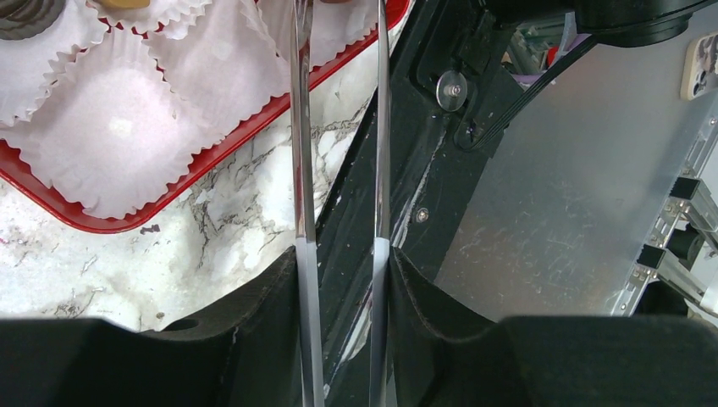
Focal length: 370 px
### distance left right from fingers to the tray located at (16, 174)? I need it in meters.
Left 0.116 meters

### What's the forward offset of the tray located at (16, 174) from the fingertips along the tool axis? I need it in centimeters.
1.2 centimeters

